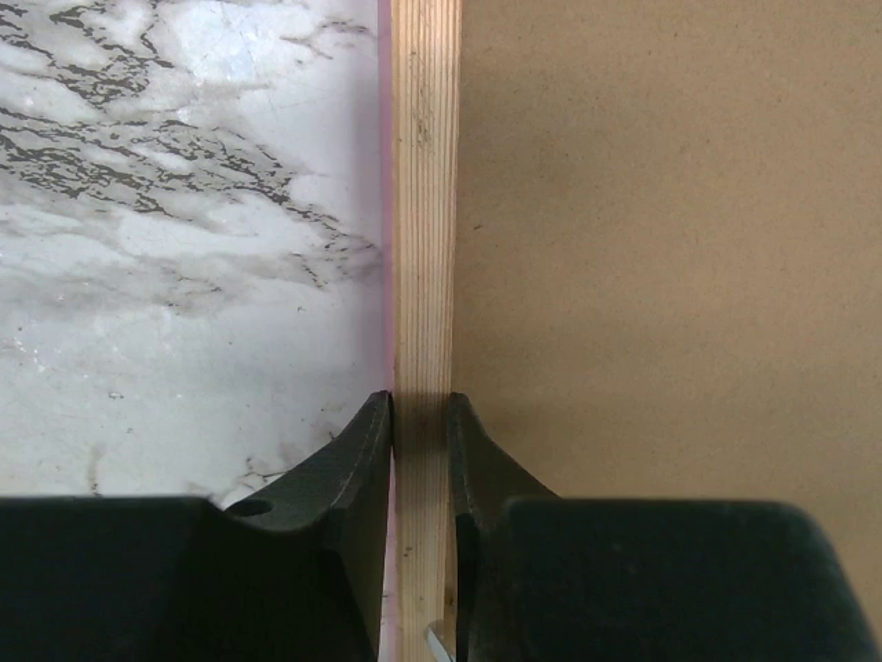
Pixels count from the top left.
Determine the axial distance between the fingertips and the pale plywood rail @ (423, 28). It's 48 millimeters.
Side offset from my fingertips to the pale plywood rail @ (423, 28)? Close to 2 millimeters right.
